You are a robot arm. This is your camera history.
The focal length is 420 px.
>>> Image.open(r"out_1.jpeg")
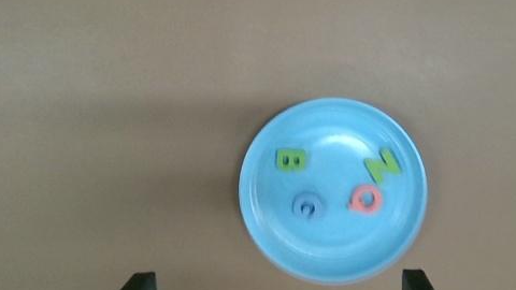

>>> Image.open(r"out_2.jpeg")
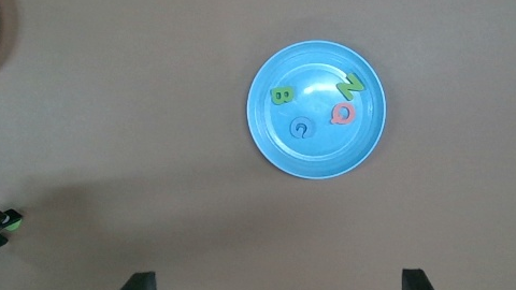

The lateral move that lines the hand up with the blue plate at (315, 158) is 28 millimetres to the right.
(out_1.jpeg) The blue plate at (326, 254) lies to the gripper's right.
